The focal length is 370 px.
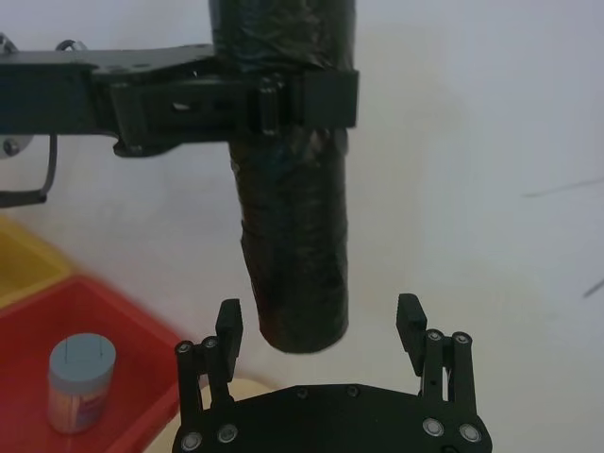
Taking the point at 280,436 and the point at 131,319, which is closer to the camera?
the point at 280,436

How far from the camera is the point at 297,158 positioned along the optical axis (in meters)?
0.116

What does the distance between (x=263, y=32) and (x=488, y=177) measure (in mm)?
200

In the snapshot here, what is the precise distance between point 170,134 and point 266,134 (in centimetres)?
2.9

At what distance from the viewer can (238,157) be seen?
120 mm

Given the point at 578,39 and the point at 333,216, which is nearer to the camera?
the point at 333,216

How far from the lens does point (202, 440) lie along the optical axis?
0.100 metres

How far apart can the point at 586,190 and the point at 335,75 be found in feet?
0.684

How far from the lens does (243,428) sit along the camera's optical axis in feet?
0.336

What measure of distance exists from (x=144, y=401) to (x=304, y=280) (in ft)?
1.071

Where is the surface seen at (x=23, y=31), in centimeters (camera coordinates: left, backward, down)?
(25.8, -34.4, -18.2)

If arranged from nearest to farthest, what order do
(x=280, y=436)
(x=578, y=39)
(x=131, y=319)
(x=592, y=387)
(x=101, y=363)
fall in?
(x=280, y=436) → (x=578, y=39) → (x=592, y=387) → (x=101, y=363) → (x=131, y=319)

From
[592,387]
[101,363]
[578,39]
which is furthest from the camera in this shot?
[101,363]

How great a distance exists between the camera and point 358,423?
0.102 metres

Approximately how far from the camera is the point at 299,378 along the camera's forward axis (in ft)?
1.146

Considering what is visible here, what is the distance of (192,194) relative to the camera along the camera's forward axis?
0.324 meters

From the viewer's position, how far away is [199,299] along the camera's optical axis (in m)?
0.367

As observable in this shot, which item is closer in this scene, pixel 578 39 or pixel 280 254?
pixel 280 254

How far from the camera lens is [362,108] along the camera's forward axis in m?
0.259

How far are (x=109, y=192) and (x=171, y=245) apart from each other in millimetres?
83

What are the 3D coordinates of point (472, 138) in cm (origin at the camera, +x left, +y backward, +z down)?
(-11.4, -24.3, -5.8)

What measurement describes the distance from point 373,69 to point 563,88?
113mm

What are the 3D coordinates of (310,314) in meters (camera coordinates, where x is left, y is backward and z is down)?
(-0.004, -0.148, 0.035)
